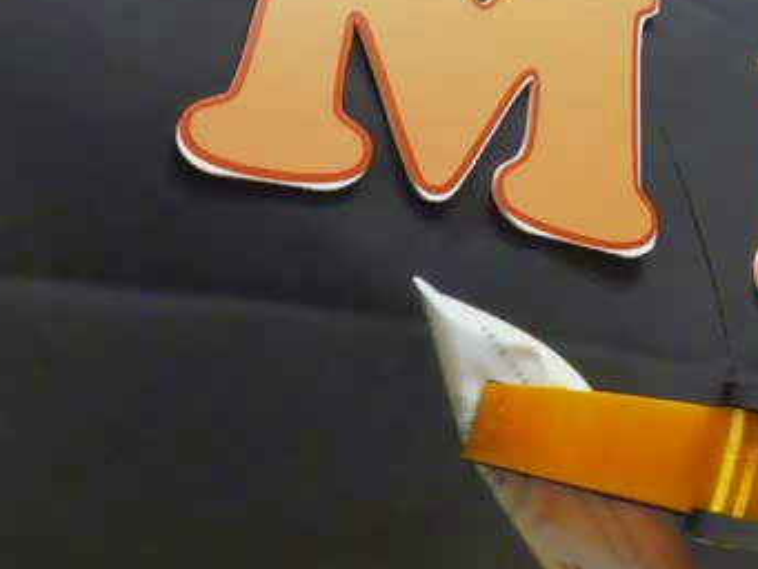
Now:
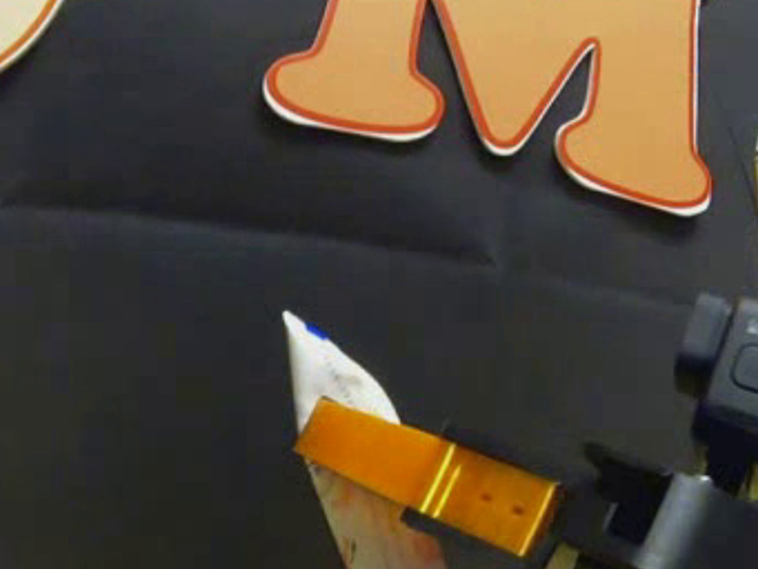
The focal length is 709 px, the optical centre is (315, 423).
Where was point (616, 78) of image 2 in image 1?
[556, 112]
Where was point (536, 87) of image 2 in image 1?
[471, 125]
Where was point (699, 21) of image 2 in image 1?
[641, 47]
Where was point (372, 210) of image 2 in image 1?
[296, 265]
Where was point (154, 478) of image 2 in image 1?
[75, 558]
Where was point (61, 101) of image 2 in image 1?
out of view
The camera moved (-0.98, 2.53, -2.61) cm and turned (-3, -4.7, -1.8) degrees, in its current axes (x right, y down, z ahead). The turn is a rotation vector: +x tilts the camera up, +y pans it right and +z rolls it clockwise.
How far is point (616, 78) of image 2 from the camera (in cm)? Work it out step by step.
In image 1: (556, 112)
Lens distortion: too large to triangulate
Depth by eye ≈ 43.4 cm
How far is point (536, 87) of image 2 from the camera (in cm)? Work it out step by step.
In image 1: (471, 125)
Lens distortion: too large to triangulate
Depth by eye ≈ 42.2 cm
